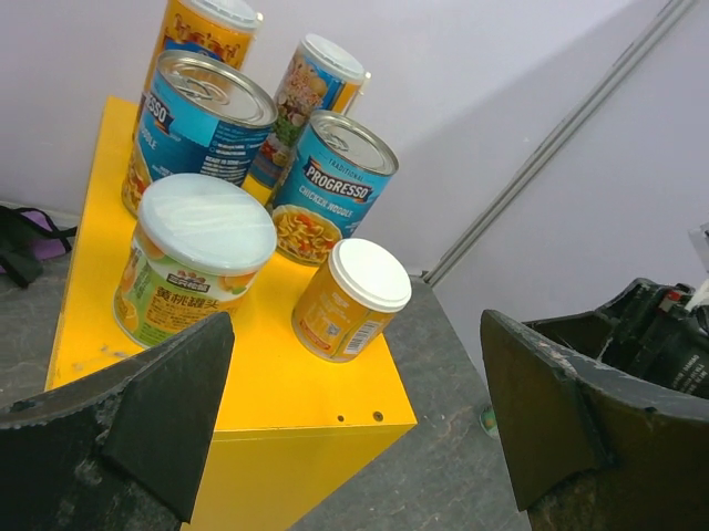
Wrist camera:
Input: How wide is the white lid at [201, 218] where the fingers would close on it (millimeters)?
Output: ~74 mm
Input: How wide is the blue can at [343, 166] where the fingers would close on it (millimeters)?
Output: ~76 mm
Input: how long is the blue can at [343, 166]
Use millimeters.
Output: ~134 mm
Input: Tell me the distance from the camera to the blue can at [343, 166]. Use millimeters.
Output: ~332 mm
